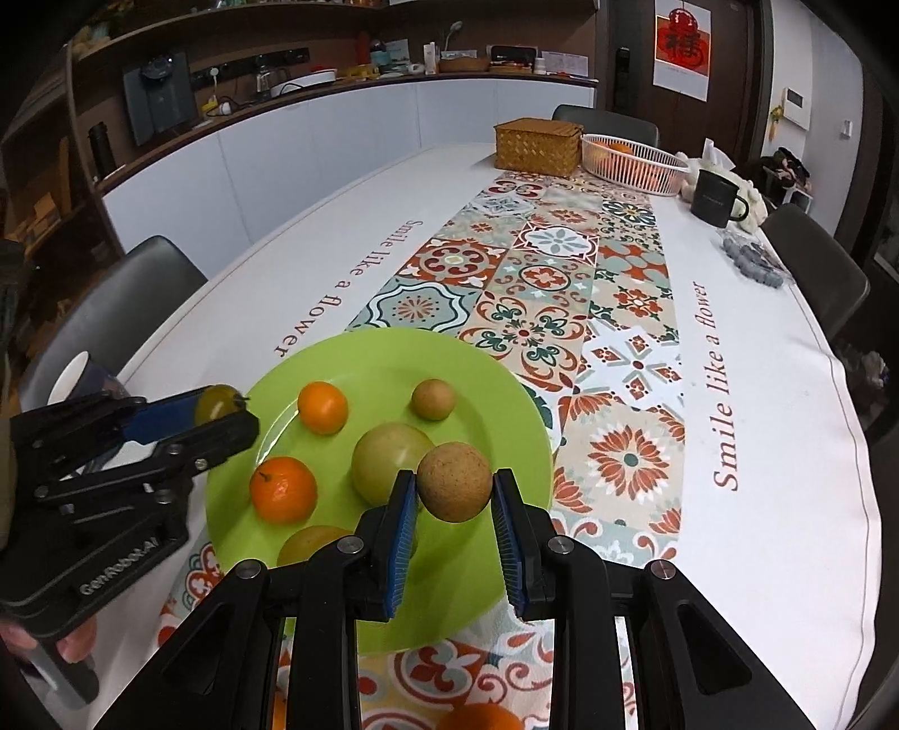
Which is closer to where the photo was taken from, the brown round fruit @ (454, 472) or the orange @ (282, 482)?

The brown round fruit.

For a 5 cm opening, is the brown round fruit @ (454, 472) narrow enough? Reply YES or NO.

YES.

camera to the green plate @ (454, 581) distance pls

About 0.150 m.

